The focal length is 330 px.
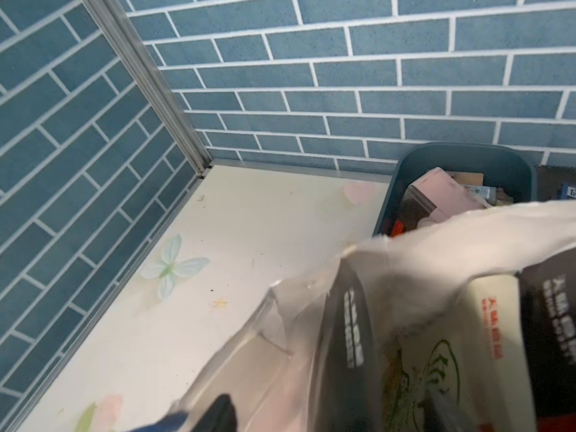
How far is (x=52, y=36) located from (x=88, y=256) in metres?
0.30

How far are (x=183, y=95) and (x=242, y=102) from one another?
0.425 ft

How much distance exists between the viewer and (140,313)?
0.52 metres

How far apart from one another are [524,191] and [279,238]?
1.123 feet

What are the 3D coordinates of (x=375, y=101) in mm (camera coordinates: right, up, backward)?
(126, 150, -454)

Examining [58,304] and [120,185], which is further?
[120,185]

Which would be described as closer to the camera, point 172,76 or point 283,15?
point 283,15

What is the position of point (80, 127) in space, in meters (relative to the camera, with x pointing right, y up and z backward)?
(-0.309, 0.125, -0.534)

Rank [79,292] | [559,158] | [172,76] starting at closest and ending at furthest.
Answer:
[559,158] → [79,292] → [172,76]

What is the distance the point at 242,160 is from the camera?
0.69 metres

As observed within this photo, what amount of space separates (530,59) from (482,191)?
5.84 inches

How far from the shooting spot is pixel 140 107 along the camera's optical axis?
2.004 feet

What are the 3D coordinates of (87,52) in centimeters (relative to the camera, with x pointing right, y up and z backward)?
(-29.7, 22.7, -52.9)

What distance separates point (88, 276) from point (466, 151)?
60.7 centimetres

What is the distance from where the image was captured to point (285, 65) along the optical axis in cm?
47.8

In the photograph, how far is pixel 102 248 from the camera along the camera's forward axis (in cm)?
58.4

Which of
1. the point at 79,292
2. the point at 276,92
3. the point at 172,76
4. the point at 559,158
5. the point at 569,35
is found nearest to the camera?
the point at 569,35

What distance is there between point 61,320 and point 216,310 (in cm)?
25.6

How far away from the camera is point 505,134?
0.40m

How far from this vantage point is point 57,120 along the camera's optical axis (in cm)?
50.9

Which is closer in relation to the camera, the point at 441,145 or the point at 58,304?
the point at 441,145

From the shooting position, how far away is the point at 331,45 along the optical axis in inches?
16.72

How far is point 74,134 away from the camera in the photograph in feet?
1.74
